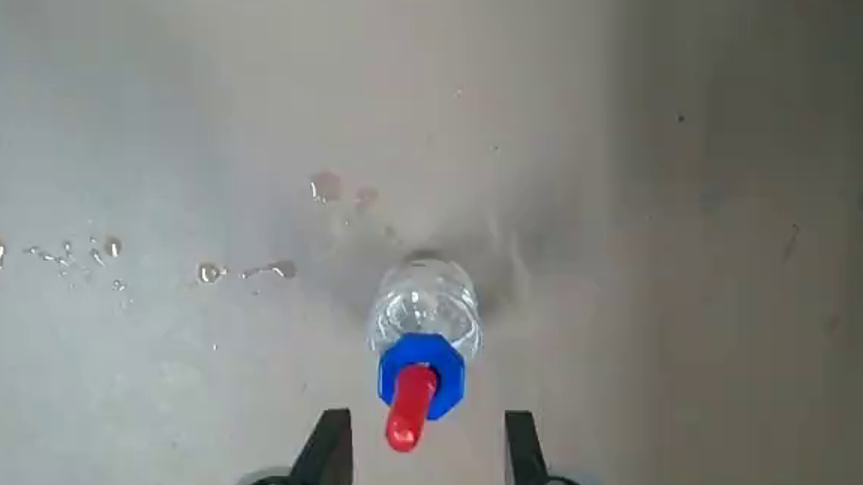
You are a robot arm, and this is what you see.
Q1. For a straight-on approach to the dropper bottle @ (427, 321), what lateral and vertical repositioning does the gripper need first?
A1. left 0.7 cm; up 0.4 cm

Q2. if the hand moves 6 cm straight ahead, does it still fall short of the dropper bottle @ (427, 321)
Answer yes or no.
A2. yes

